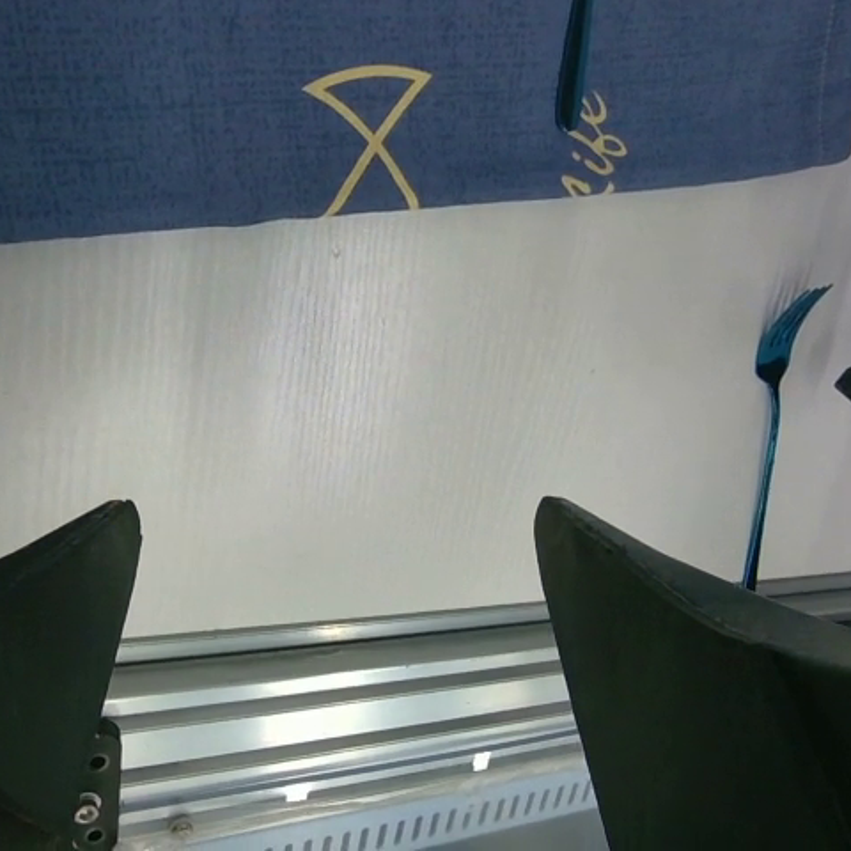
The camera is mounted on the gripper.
Question: If this photo were printed as a transparency, would the fork at (773, 367) appear on the left or right when viewed face-down?
Answer: left

Question: Is the cloth at (197, 107) more or less of a hazard to an arm working on the left side of the view than to one on the right?
Answer: more

Question: Is the statement 'the fork at (773, 367) is to the left of the gripper, as the camera sees it' false or true?
Answer: false

